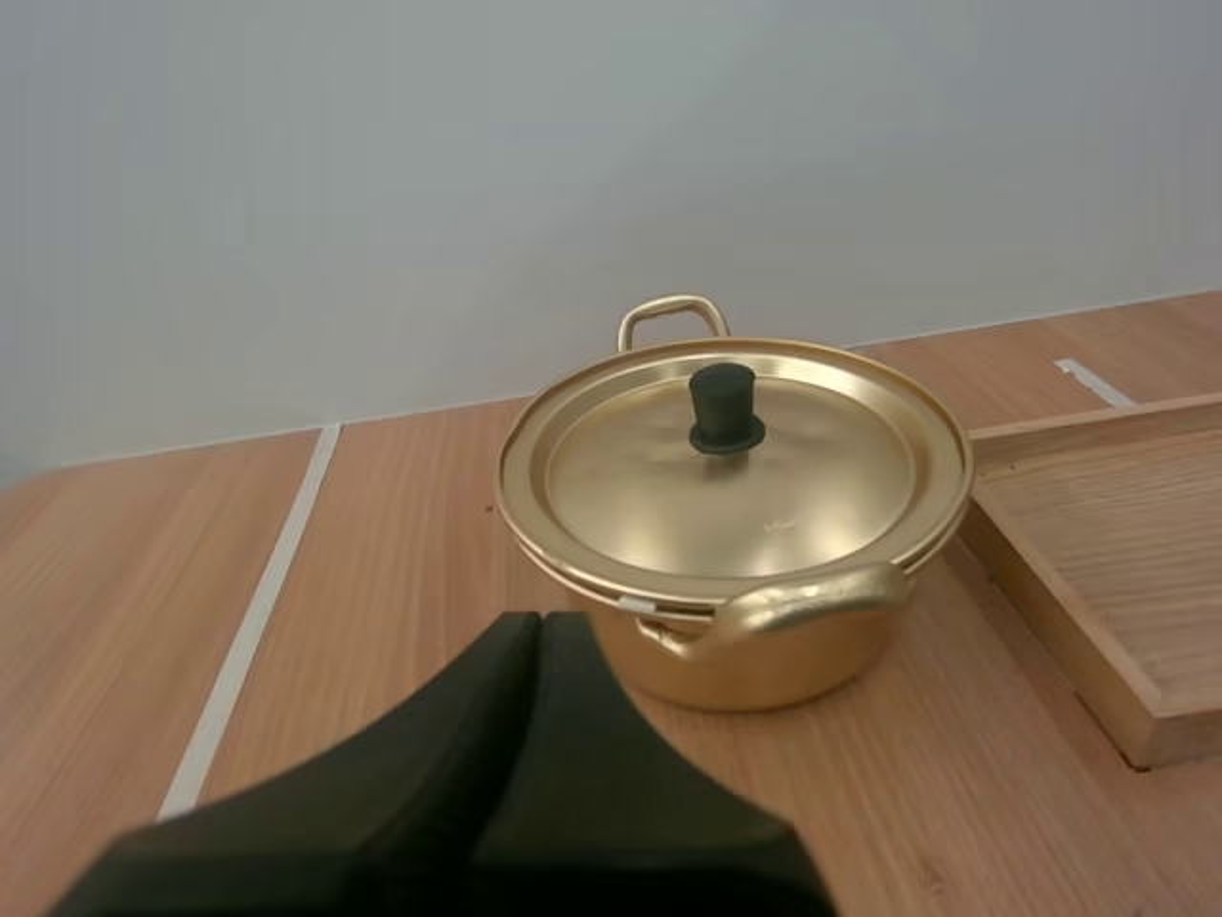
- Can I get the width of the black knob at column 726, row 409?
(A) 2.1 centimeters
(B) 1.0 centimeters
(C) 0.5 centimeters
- (A)
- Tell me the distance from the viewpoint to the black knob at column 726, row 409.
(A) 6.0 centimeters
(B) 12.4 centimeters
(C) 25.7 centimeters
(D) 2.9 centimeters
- (C)
